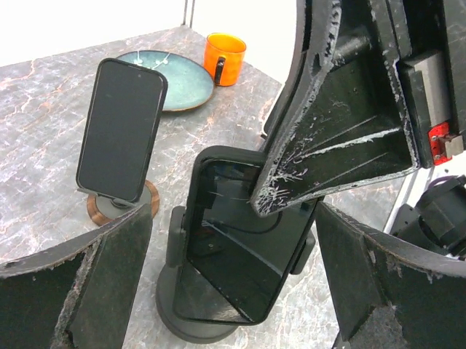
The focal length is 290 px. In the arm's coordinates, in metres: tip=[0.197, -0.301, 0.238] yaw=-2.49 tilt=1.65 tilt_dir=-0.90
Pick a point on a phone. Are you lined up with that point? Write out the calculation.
Phone: at (234, 254)
Spot straight below the gripper: (225, 235)
Offset right in the image ≈ 0.009 m
Offset up in the image ≈ -0.003 m
Image right, in the arm's axes = (cos(yaw), sin(yaw)) = (cos(-2.49), sin(-2.49)) = (-0.795, -0.606)
Image up, in the arm's axes = (-sin(yaw), cos(yaw)) = (0.606, -0.795)
Move = offset right * image right + offset up * image up = 0.009 * (-0.795, -0.606) + (-0.003) * (0.606, -0.795) = (-0.009, -0.003) m
Goal = tip + move = (0.197, -0.301) + (-0.009, -0.003) = (0.188, -0.304) m
Distance to move = sqrt((-0.009)^2 + (-0.003)^2) = 0.009 m
Lined up (within 0.02 m)? 0.009 < 0.02, so yes
